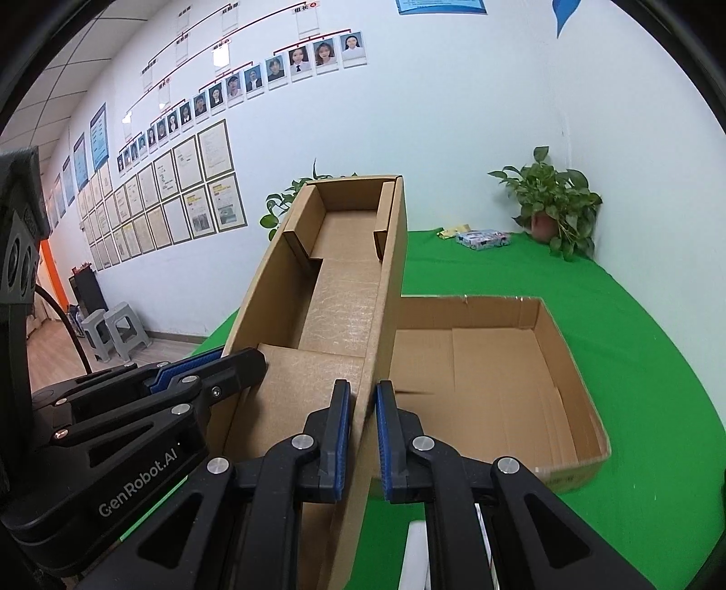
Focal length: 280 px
I'd like the distance from the camera to the small packet at [483, 238]. Measure in cm. A rough figure will do. Don't use digits.
Ninety-eight centimetres.
I'd like the distance from the camera to the spot at pixel [316, 322]. Measure in cm. A rough figure will do. Don't use digits.
Eighteen centimetres.
I'd like the distance from the camera to the spot at pixel [536, 174]. Measure in cm. A rough figure will do. Don't use digits.
Eighty-seven centimetres.
I'd like the distance from the camera to the open box at [563, 363]. Measure in cm. A rough figure will do. Don't use digits.
Thirty-seven centimetres.
I'd like the distance from the camera to the spot at pixel [328, 171]. Measure in cm. A rough figure will do. Don't use digits.
One hundred twenty-three centimetres.
